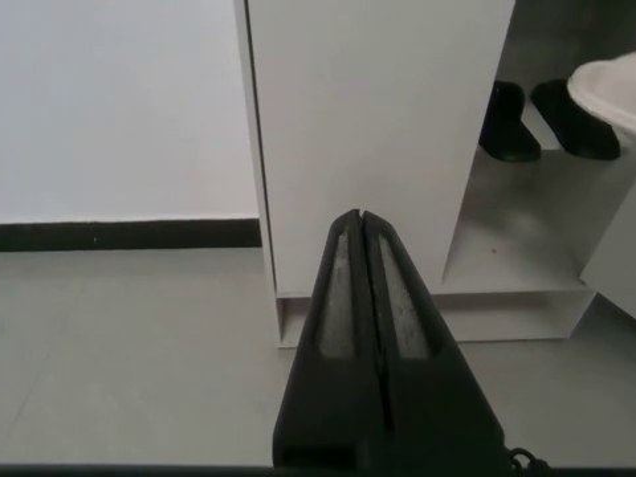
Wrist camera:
(1) Work out how far the floor located at 102,358 is from the camera's viewpoint.
A) 144.0 centimeters
B) 79.0 centimeters
Solution: B)
(2) Is the spot at pixel 17,198 located more distant from the camera compared to the spot at pixel 0,441?
A) Yes
B) No
Solution: A)
(3) how far away is the spot at pixel 220,286 from the camera in this shot
A) 130.8 centimeters
B) 91.4 centimeters
Solution: B)
(4) Say how far the spot at pixel 0,441 is from the spot at pixel 300,76.
A) 107.1 centimeters
B) 157.9 centimeters
C) 232.9 centimeters
D) 72.6 centimeters
Solution: D)
(5) Report the depth value at the spot at pixel 300,76.
A) 88.7 centimeters
B) 46.4 centimeters
C) 12.7 centimeters
D) 24.2 centimeters
Solution: B)
